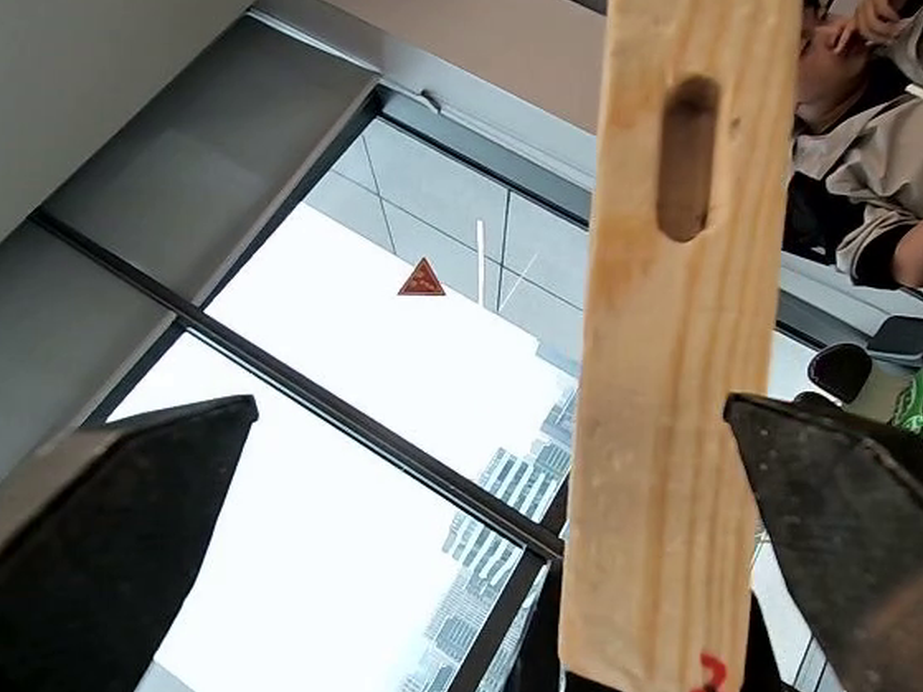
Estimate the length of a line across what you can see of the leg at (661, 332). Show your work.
Physical span ≈ 3.6 cm
Opposite edges: (584, 327), (770, 341)
Span in pixels = √((770 − 584)² + (341 − 327)²) = 187 px
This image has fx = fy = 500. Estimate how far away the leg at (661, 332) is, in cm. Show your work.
Depth = focal length × physical span ÷ span in pixels = 500 × 3.6 ÷ 187 = 9.6 cm
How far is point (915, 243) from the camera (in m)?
0.826
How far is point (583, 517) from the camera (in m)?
0.104
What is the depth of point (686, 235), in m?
0.098
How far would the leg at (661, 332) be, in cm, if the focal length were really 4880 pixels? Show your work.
Depth = focal length × physical span ÷ span in pixels = 4880 × 3.6 ÷ 187 = 93.9 cm
